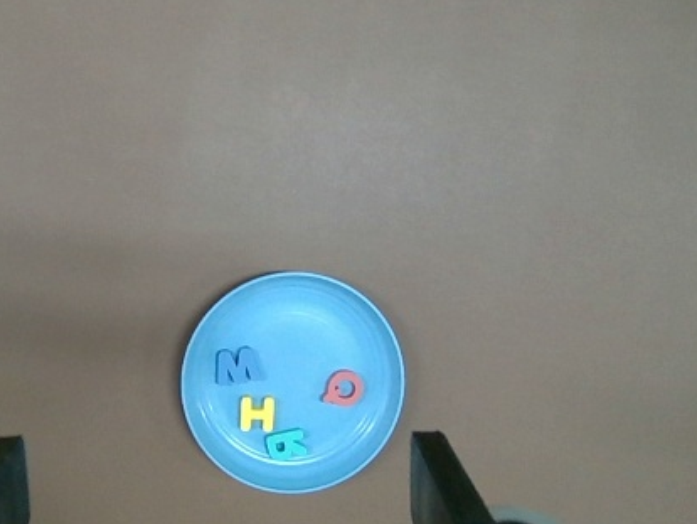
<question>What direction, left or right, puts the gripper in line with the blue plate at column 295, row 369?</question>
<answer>Right.</answer>
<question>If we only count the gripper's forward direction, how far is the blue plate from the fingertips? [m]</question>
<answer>0.413 meters.</answer>
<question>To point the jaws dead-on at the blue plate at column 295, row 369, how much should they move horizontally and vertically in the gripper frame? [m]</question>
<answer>0.044 meters to the right, 0.138 meters down.</answer>
